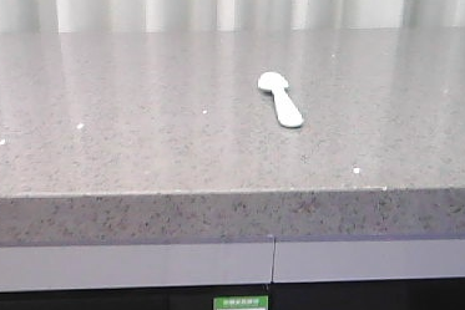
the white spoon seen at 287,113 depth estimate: 23 inches
